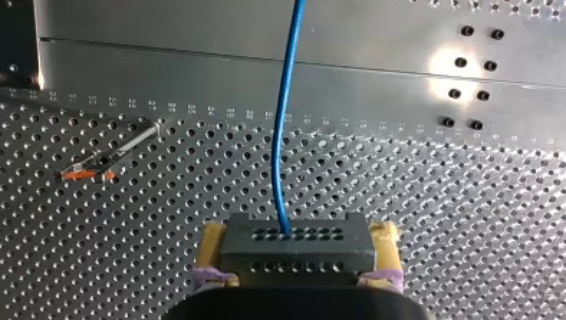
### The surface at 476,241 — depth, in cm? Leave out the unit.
48.8

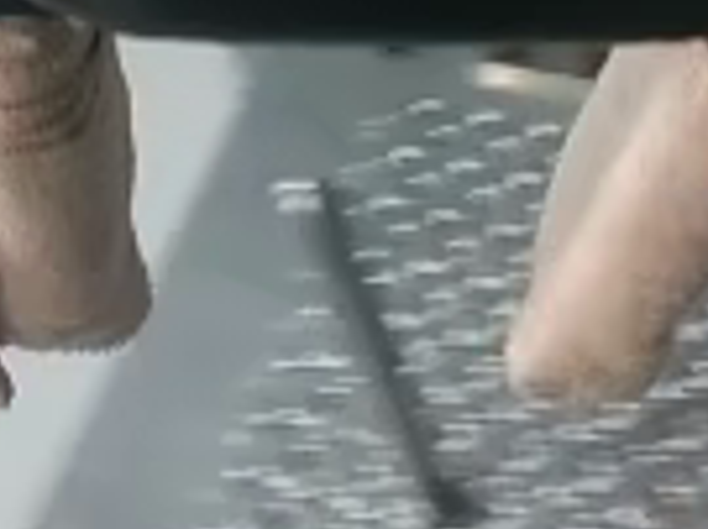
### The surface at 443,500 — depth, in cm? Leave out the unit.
44.7

